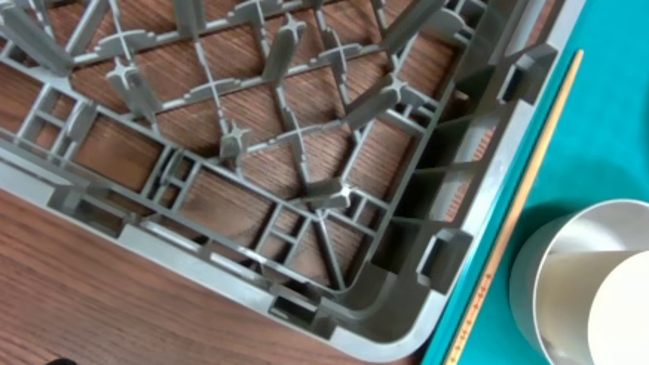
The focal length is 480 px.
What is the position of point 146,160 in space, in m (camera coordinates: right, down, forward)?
(-0.104, -0.012, 0.281)

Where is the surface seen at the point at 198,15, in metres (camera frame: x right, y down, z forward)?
(-0.066, -0.087, 0.258)

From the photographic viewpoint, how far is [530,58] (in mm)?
236

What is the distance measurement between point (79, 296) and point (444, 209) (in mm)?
211

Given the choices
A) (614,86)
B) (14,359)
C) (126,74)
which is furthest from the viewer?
(614,86)

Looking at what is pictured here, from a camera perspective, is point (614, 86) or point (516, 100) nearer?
point (516, 100)

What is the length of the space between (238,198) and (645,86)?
298 millimetres

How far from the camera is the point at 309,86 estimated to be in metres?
0.305

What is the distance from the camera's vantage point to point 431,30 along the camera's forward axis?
12.35 inches

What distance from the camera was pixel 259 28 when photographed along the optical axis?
0.962ft

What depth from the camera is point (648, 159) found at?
0.349m

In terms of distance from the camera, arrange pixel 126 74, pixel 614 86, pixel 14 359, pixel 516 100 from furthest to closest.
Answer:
pixel 614 86
pixel 14 359
pixel 516 100
pixel 126 74

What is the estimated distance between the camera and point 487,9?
312 mm

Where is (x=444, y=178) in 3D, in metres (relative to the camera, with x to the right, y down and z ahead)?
(0.062, -0.002, 0.253)

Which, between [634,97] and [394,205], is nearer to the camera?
[394,205]

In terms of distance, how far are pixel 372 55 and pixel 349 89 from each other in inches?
1.04

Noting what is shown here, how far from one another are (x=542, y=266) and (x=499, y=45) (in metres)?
0.134

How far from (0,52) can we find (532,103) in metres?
0.275

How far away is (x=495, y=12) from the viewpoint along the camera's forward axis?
0.303 metres

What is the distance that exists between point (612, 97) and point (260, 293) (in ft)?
0.965

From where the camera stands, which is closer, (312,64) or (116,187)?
(116,187)

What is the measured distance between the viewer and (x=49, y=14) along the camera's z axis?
0.277m

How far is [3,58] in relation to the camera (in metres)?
0.257
